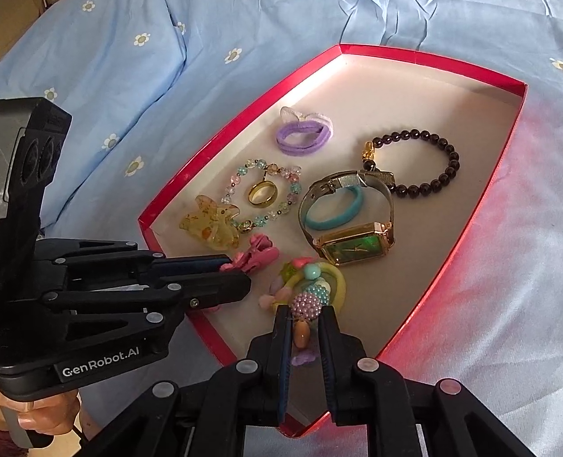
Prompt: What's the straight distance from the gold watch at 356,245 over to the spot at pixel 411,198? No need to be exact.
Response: I'd say 52 millimetres.

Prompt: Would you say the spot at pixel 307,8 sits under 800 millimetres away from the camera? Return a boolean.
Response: true

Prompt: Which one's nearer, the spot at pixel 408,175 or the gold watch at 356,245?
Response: The gold watch at 356,245 is nearer the lens.

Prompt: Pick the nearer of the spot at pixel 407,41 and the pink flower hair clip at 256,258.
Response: The pink flower hair clip at 256,258, by the look of it.

